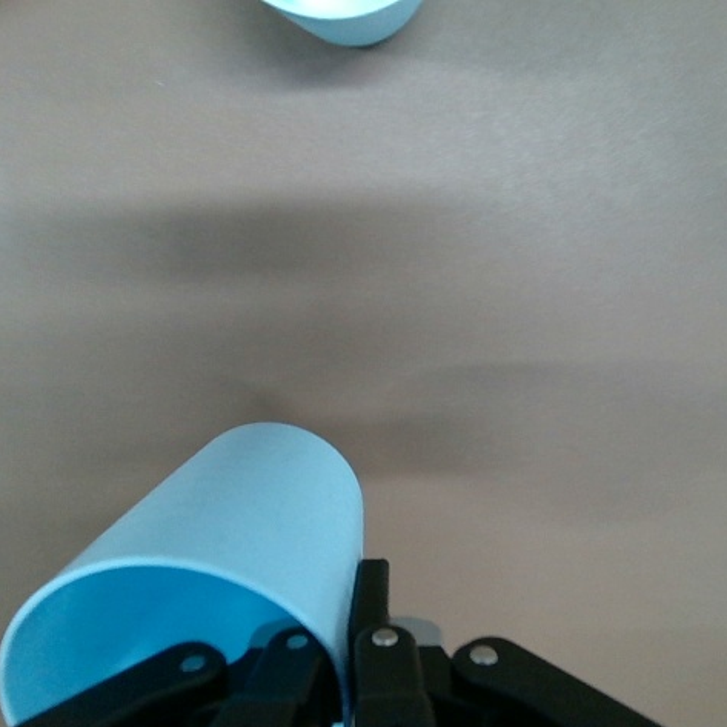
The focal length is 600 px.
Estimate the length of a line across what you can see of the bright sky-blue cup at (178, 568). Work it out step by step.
True size ≈ 7.3 cm
Edges: (43, 585), (362, 545)
Apparent size = √((362 − 43)² + (585 − 545)²) = 321 px
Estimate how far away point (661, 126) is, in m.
0.229
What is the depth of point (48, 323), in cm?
25.6
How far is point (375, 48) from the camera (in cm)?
22.2
